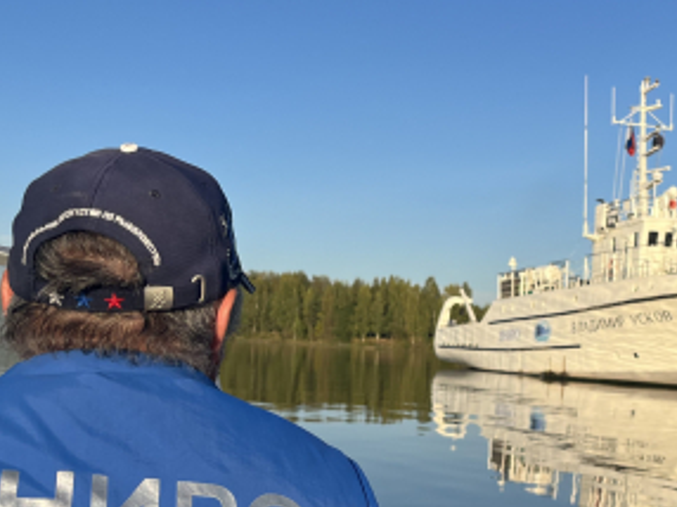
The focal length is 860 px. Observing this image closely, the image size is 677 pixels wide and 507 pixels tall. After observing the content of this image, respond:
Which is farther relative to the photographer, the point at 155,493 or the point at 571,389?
the point at 571,389

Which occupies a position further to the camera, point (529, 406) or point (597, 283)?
point (597, 283)

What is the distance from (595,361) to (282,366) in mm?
12903

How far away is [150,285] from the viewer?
5.06 ft

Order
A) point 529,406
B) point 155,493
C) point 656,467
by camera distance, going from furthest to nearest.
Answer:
point 529,406
point 656,467
point 155,493

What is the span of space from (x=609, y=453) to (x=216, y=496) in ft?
34.3

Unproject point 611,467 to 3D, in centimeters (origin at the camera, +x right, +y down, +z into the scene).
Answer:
(318, 250, 956)

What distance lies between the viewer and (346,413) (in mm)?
16191

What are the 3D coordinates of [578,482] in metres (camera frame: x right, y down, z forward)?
(2.53, 2.42, 8.69)

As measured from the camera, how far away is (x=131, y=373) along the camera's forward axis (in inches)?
55.6

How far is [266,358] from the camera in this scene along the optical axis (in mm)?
42974

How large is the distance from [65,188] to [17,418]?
425 mm

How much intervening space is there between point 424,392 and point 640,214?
1158 cm

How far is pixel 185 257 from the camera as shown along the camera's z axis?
155cm

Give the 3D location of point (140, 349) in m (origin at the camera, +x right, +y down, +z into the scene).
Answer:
(-0.33, 0.17, 1.53)

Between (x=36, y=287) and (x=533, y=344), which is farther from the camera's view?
(x=533, y=344)

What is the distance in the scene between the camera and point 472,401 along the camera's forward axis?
21112 millimetres

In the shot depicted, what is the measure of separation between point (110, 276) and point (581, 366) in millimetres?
30691

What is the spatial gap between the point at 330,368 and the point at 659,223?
597 inches

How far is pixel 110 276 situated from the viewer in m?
1.56

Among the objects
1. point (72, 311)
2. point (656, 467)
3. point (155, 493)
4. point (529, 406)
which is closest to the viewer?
point (155, 493)

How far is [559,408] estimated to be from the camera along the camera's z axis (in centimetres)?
1836

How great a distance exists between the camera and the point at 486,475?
9545mm
